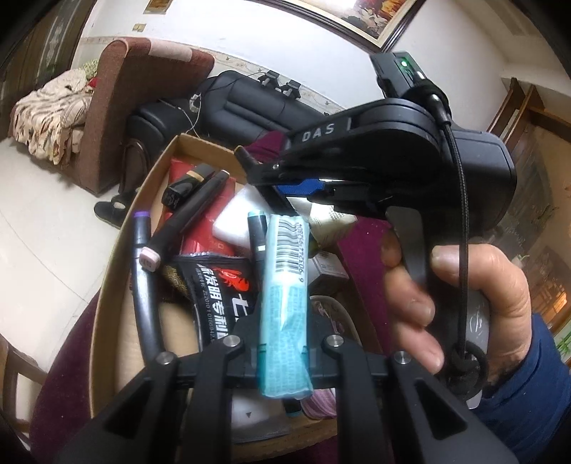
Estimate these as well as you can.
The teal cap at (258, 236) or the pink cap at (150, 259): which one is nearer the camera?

the pink cap

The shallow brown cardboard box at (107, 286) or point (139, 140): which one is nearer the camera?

the shallow brown cardboard box at (107, 286)

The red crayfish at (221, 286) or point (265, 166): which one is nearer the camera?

the red crayfish at (221, 286)

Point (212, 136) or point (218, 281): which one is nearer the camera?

point (218, 281)

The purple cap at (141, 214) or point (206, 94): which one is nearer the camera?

the purple cap at (141, 214)

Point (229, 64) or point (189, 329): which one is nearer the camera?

point (189, 329)

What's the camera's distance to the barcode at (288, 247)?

10.9 cm

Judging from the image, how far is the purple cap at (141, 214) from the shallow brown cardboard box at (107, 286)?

5.8 cm

